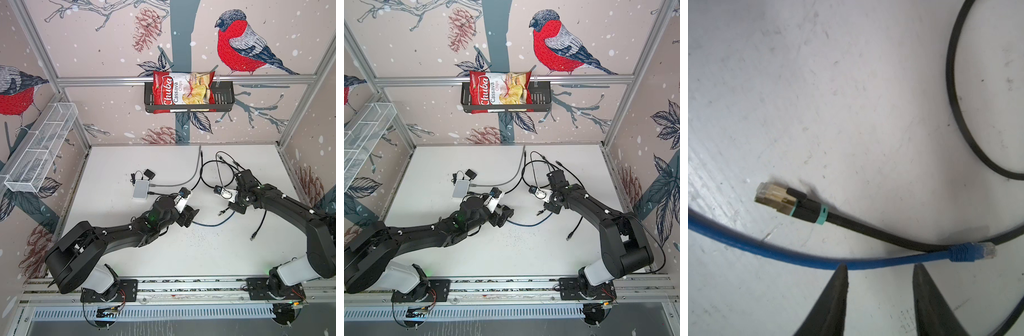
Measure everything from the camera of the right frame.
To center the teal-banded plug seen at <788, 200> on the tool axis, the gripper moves 0.056 m left and 0.017 m up.
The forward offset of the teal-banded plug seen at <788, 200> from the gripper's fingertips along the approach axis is 0.034 m.
